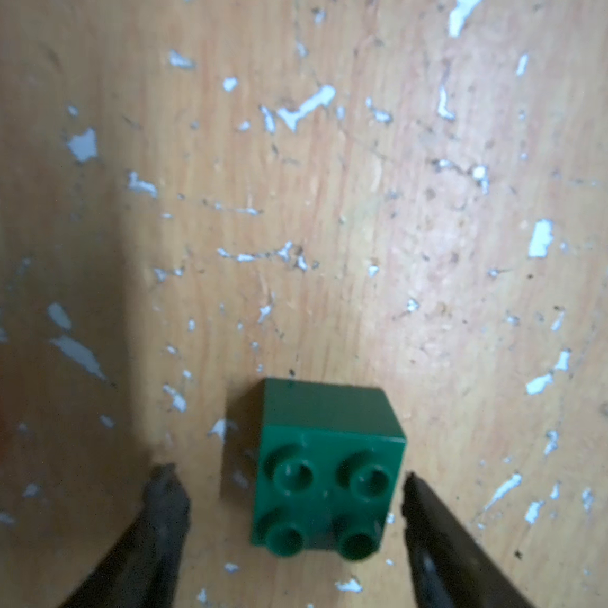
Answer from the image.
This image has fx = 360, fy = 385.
From the end effector fingertips to the dark green brick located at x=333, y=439 it is 3 centimeters.
